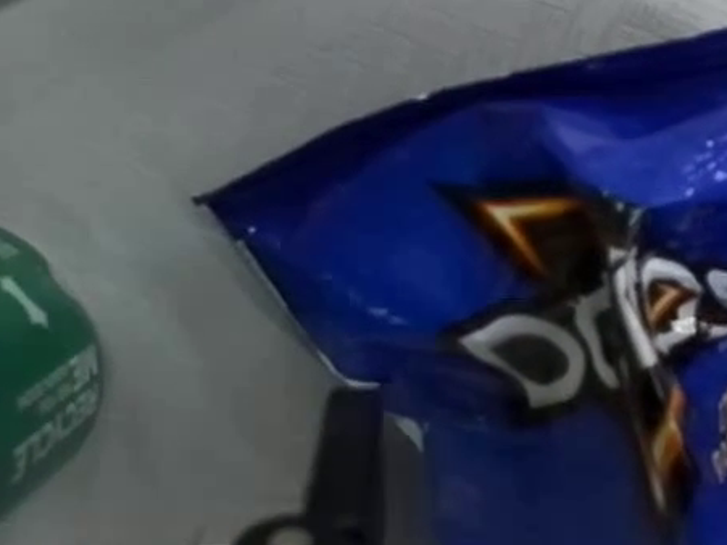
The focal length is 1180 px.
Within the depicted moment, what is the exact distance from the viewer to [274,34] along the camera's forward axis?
0.751 ft

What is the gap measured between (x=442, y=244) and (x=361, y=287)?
0.048 feet

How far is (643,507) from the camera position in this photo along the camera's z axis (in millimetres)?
182

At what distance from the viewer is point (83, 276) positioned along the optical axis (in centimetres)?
23.9

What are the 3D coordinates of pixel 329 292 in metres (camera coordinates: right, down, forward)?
(-0.005, 0.003, 0.191)

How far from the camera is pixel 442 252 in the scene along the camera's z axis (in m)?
0.185

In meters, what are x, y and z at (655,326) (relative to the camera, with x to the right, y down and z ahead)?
(0.045, 0.008, 0.178)

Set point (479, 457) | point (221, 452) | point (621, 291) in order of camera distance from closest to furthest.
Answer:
1. point (621, 291)
2. point (479, 457)
3. point (221, 452)

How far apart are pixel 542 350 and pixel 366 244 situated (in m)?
0.032

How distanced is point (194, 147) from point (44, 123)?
2.9 centimetres

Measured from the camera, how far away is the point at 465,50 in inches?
8.91

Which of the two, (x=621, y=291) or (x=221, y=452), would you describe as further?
(x=221, y=452)

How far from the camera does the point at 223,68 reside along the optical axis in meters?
0.231

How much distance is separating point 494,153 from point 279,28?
67 millimetres

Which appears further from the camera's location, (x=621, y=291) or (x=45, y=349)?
(x=45, y=349)

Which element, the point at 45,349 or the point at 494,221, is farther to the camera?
the point at 45,349

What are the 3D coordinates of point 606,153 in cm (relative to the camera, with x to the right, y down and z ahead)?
(3.6, -1.7, 17.3)

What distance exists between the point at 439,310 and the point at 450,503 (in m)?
0.034

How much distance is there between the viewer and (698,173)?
6.90 inches

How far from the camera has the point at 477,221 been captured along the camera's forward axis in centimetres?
18.3

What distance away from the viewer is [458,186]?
18.2 centimetres

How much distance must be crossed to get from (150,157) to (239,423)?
0.056m

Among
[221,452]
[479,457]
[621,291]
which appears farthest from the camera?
[221,452]
